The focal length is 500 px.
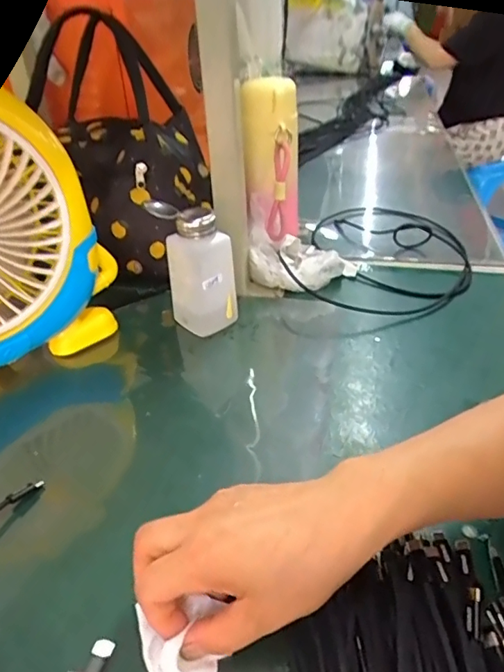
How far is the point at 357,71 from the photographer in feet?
6.876

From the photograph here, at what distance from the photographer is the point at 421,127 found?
1319 mm

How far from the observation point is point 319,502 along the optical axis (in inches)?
10.39

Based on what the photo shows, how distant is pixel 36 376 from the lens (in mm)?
534

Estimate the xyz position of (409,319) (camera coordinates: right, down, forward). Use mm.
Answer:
(170, -18, 545)

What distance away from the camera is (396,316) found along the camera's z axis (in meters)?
0.547

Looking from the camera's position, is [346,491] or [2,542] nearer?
[346,491]

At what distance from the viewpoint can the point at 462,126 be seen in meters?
1.867

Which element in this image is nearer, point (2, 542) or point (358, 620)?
point (358, 620)

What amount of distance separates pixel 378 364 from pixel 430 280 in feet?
0.622

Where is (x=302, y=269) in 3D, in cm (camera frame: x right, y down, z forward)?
(6.0, -8.0, 60.5)

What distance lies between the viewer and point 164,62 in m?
0.639

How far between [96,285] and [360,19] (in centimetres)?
203.4

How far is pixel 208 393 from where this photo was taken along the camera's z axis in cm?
63.0

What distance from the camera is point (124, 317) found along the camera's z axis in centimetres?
64.8

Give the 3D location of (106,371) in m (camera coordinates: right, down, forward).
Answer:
(-0.163, 0.039, 0.565)

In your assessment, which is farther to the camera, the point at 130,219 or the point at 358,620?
the point at 130,219

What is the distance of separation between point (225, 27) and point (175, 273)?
0.225 meters

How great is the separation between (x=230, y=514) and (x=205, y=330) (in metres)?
0.285

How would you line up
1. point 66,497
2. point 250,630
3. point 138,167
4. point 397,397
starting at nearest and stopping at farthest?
point 250,630, point 397,397, point 138,167, point 66,497

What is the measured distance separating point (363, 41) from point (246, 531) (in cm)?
216.2

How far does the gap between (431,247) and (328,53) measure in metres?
1.782

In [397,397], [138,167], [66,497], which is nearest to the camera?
[397,397]
